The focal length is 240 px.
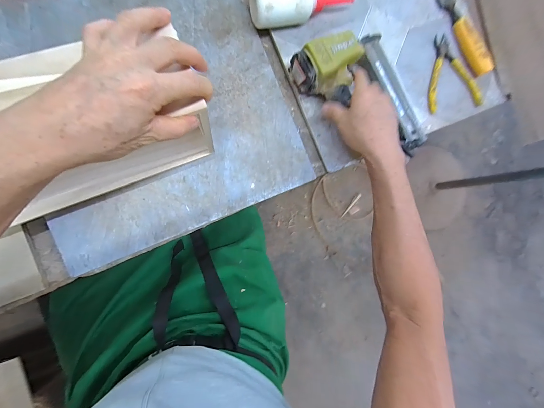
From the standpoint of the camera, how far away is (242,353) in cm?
38.3

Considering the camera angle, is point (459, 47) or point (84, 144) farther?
point (459, 47)

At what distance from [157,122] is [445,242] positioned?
1.489m

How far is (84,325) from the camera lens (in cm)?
44.5

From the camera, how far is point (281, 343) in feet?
1.392

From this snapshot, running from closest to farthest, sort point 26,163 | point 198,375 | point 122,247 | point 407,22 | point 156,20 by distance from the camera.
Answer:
point 26,163 → point 156,20 → point 198,375 → point 122,247 → point 407,22

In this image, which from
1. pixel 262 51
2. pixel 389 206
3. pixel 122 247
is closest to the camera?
pixel 389 206

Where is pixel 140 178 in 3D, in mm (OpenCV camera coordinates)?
(-198, -39, 361)

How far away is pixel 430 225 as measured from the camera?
49.32 inches

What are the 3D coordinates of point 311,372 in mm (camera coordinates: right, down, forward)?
(170, 720, 1023)

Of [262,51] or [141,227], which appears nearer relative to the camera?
[141,227]

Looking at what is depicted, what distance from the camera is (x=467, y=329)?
124.1cm

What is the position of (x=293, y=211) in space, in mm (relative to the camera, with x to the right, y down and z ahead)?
(97, 36, 1084)

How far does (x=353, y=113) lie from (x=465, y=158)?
1.289 metres

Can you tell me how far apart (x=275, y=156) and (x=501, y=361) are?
1.703 meters

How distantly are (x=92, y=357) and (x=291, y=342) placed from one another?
2.701ft

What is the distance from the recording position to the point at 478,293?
1.277m

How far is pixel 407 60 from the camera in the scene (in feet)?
1.476

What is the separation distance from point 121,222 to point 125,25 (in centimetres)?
26.2

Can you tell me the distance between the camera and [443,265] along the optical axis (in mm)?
1268

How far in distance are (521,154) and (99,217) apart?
176.0 centimetres

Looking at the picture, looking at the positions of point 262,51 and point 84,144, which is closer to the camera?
point 84,144

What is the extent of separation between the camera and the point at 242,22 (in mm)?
409
